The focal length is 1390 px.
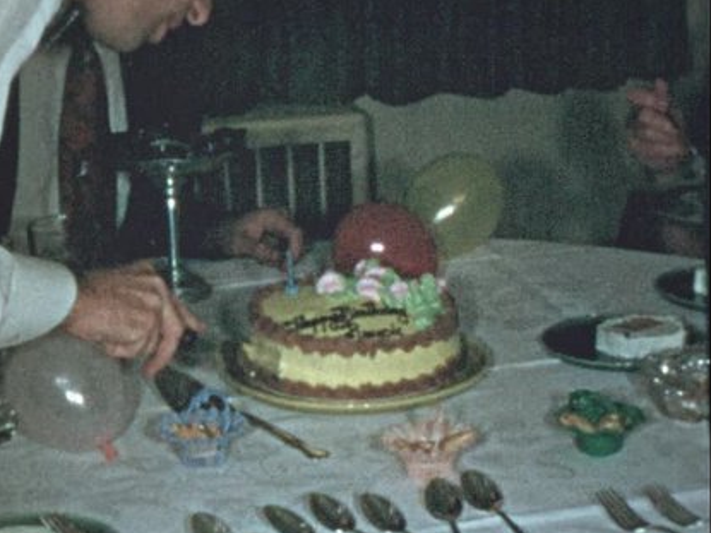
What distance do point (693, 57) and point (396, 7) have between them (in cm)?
109

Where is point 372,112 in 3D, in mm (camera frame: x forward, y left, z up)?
(4971, -61, 551)

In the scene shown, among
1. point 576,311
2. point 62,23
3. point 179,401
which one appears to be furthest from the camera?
point 62,23

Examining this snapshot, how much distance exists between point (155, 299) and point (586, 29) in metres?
3.06

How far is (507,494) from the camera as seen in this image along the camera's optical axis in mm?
1727

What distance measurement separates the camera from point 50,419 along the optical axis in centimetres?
184

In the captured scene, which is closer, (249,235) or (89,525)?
(89,525)

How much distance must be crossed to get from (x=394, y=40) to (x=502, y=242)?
181 cm

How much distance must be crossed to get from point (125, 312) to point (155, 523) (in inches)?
16.3

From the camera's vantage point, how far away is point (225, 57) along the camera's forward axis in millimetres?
4525

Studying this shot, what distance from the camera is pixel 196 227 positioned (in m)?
2.94

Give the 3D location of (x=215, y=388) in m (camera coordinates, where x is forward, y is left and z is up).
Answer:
(2.10, 0.21, -0.18)

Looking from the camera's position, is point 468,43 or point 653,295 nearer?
point 653,295

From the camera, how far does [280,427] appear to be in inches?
76.9

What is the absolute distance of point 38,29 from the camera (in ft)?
6.25

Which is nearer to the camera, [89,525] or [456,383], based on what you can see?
[89,525]

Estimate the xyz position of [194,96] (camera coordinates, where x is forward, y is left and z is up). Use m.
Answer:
(4.60, 0.54, 0.56)

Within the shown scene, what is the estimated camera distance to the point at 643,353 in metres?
2.12

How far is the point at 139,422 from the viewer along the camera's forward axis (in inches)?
77.5

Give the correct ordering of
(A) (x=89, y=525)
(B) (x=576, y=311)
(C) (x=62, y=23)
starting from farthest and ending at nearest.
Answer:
(C) (x=62, y=23) > (B) (x=576, y=311) > (A) (x=89, y=525)

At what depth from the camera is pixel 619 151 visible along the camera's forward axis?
17.0ft

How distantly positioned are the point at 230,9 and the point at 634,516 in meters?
3.10

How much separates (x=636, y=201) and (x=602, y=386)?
226cm
